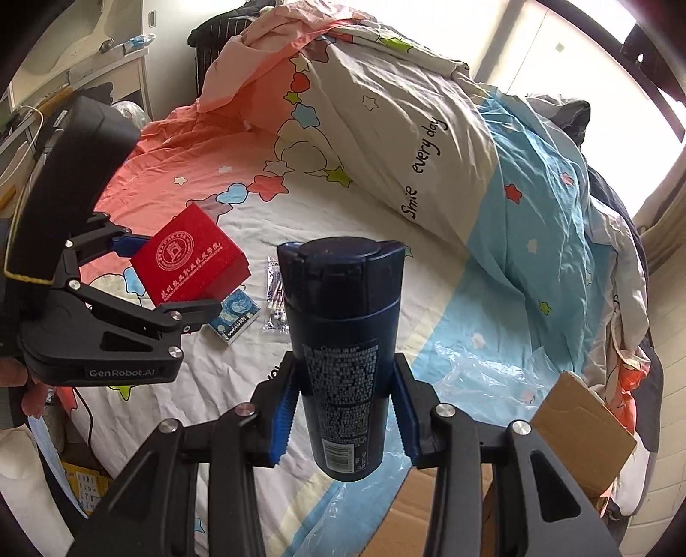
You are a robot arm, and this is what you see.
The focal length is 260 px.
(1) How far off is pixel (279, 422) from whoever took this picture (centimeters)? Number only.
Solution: 7.5
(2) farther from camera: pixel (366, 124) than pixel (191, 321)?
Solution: yep
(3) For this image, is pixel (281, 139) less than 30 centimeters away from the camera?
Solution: nope
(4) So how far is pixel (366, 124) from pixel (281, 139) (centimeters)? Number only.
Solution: 23.5
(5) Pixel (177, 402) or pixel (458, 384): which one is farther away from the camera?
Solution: pixel (458, 384)
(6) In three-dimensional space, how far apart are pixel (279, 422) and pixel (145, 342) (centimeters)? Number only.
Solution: 7.5
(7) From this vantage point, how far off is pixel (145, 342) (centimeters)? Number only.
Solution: 9.3
